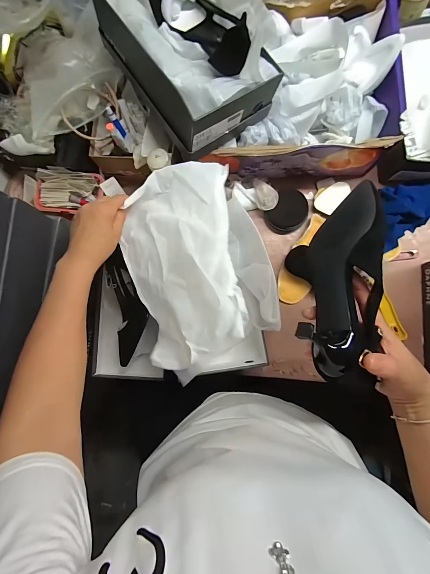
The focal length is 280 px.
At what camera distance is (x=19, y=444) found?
0.910ft

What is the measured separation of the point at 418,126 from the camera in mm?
625

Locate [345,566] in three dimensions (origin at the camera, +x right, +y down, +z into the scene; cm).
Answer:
(8.5, 18.4, 20.3)

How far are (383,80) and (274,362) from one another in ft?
1.914

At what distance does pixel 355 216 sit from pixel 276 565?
1.068 ft

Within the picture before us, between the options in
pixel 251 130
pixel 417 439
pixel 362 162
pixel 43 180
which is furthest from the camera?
pixel 43 180

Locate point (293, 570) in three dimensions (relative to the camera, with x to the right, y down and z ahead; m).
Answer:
(0.051, 0.187, 0.202)

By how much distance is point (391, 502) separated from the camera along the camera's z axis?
245 millimetres

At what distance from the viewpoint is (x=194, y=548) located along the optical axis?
0.209 metres

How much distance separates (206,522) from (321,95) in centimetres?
62.3

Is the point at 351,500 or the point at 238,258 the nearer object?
the point at 351,500

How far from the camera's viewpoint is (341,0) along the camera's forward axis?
533mm

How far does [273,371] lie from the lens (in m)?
0.621

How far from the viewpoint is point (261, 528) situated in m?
0.226

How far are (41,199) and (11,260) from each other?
0.315m

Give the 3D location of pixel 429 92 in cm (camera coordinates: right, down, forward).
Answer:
(45.6, -41.9, 61.1)

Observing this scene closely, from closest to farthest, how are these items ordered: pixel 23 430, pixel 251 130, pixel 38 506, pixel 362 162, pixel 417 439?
pixel 38 506, pixel 23 430, pixel 417 439, pixel 251 130, pixel 362 162

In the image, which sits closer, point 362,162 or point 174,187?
point 174,187

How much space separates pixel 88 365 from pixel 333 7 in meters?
0.880

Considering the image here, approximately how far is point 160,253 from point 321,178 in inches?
18.05

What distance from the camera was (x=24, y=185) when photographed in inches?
26.07

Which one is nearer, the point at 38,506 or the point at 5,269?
the point at 38,506

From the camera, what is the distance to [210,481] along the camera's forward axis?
0.268 m
